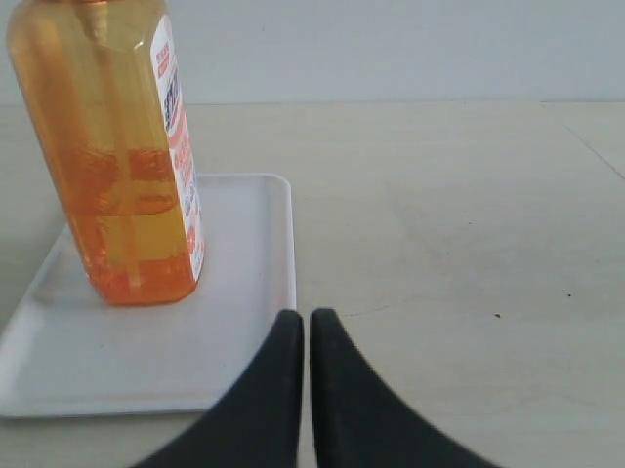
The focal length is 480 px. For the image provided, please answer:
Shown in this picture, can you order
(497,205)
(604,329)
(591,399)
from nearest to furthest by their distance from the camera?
1. (591,399)
2. (604,329)
3. (497,205)

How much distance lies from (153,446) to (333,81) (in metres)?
0.519

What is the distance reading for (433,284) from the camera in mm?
369

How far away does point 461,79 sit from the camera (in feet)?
2.201

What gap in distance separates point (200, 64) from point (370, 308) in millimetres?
441

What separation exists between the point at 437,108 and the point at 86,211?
1.642ft

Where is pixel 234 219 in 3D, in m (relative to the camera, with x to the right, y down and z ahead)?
(-0.069, 0.005, 0.436)

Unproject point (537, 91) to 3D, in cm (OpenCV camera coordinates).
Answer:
(31.9, -17.4, 68.5)

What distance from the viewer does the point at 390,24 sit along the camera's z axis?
24.48 inches

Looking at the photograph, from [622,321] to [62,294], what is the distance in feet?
1.311

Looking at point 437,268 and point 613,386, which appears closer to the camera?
point 613,386

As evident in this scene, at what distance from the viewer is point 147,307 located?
1.132 feet

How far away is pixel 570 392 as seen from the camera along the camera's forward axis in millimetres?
292

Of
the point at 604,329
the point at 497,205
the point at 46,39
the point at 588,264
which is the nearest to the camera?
the point at 46,39

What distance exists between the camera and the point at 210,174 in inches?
19.98

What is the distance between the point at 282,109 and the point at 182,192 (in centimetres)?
36.8

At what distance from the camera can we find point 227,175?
498 mm

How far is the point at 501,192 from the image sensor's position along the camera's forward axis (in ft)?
1.581

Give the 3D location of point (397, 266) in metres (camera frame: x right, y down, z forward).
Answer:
(0.070, 0.042, 0.386)

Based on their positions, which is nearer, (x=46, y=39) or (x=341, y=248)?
(x=46, y=39)

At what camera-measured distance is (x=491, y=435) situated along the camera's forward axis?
26.8 centimetres

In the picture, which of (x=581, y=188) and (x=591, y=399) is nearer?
(x=591, y=399)

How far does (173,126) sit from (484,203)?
1.002ft
